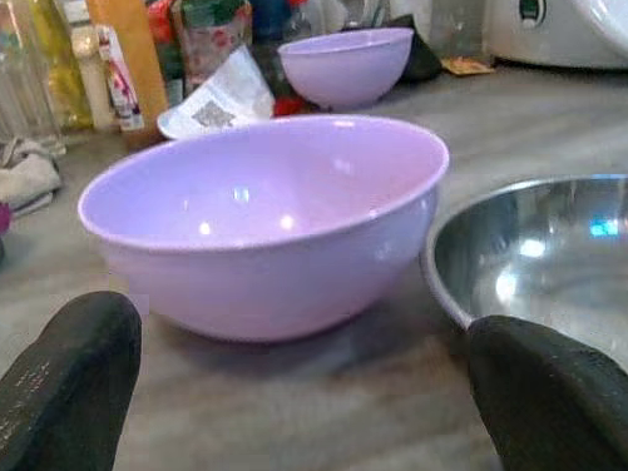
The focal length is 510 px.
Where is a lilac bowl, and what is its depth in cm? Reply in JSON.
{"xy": [271, 224], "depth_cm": 25.0}
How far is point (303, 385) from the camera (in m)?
0.182
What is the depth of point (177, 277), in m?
0.154
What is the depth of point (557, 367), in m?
0.073
